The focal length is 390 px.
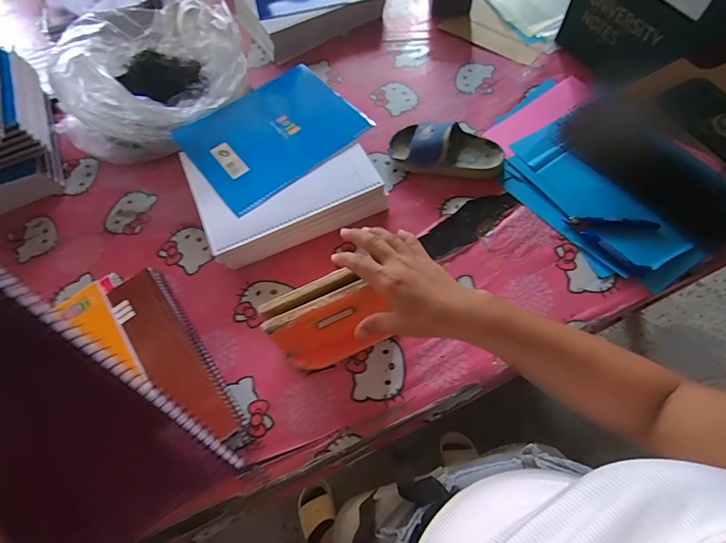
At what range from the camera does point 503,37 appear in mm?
764

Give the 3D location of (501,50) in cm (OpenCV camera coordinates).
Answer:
(27.5, -43.9, 76.5)

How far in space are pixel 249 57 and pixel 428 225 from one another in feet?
1.808

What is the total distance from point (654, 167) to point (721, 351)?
1.033 meters

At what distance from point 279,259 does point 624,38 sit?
648 mm

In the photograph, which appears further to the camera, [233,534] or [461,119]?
[233,534]

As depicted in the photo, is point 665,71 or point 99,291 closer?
point 99,291

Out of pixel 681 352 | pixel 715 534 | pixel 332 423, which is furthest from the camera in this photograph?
pixel 681 352

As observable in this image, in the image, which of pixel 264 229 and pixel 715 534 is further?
pixel 264 229

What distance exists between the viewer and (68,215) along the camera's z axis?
0.626 metres

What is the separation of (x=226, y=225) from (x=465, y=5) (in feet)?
2.150

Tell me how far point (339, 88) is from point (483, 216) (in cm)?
37.3

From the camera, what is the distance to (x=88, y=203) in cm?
63.5

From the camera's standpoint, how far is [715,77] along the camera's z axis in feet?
1.733

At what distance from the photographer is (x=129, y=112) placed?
57.2cm

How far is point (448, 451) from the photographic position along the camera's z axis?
119.3 centimetres

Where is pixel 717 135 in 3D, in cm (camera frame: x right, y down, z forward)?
(50.9, -19.5, 55.4)

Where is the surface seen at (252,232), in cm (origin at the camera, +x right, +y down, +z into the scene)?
(-15.3, -5.4, 53.3)

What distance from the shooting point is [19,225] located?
62.6cm

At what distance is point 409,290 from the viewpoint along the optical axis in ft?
1.182

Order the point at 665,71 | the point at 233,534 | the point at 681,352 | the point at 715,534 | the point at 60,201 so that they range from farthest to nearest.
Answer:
1. the point at 681,352
2. the point at 233,534
3. the point at 60,201
4. the point at 665,71
5. the point at 715,534

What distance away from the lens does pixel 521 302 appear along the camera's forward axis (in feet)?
1.695

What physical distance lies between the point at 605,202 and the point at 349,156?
0.384m
